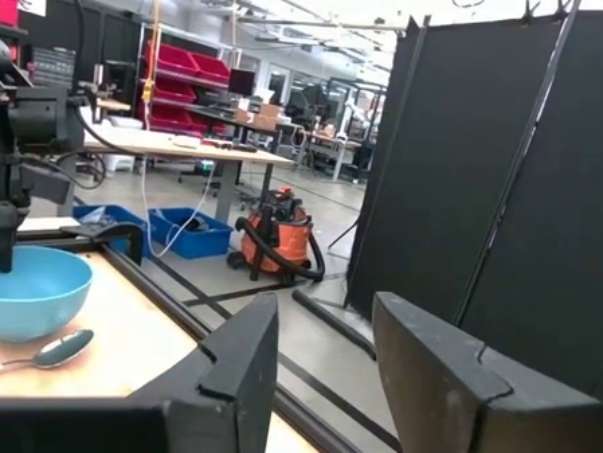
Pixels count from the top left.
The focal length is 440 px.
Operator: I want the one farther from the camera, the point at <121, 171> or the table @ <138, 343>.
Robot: The point at <121, 171>.
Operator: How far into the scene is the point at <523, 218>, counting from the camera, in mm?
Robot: 1878 mm.
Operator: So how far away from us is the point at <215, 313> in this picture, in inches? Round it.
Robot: 92 in.
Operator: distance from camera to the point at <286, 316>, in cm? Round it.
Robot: 256 cm.
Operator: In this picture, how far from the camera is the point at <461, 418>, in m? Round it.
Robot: 0.06 m.
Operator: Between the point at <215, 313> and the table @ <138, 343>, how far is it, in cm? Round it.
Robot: 185 cm.
